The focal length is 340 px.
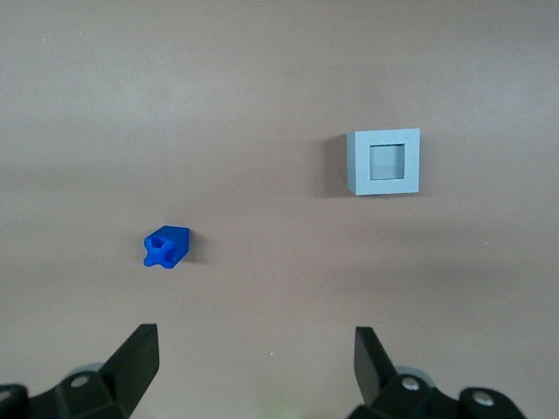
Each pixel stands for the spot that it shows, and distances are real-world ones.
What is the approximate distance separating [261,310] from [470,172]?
1.409 feet

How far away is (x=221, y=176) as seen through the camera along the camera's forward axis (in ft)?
1.854

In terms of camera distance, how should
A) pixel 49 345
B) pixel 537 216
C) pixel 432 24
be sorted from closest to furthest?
pixel 432 24
pixel 537 216
pixel 49 345

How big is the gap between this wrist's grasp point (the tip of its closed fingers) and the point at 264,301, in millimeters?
465

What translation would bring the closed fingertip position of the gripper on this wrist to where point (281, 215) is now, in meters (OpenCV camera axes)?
(0.007, -0.045, 0.420)

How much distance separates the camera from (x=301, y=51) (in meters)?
0.524

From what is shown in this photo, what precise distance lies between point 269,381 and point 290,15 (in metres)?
0.639

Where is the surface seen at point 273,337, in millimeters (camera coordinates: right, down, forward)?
(-18, 235, 619)

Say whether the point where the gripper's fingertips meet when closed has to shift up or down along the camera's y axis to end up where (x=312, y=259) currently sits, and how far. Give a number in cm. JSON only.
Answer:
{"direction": "down", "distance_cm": 3.3}

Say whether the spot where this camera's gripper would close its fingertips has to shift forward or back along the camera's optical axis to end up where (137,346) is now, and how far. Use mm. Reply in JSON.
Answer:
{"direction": "back", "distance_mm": 35}

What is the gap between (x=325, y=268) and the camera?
59.2 centimetres

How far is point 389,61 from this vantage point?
0.524 metres

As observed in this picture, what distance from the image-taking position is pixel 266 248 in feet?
1.927

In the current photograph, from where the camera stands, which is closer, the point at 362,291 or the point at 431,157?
the point at 431,157

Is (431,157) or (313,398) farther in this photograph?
(313,398)

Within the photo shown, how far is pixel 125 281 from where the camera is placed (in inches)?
23.79

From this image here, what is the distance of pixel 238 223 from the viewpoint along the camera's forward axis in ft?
1.901

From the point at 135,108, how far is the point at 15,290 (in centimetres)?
40.5

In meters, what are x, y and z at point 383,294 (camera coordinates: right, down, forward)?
(0.177, 0.151, 0.598)

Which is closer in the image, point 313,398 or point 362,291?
point 362,291

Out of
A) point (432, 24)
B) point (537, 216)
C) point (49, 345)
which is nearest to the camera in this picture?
point (432, 24)

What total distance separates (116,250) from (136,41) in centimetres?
35.0

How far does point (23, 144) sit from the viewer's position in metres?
0.560

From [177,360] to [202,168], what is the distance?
1.210ft

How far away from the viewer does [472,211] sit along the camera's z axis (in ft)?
1.857

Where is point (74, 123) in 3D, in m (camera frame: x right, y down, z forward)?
(-0.346, -0.144, 0.552)

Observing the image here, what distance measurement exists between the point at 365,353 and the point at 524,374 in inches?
27.55
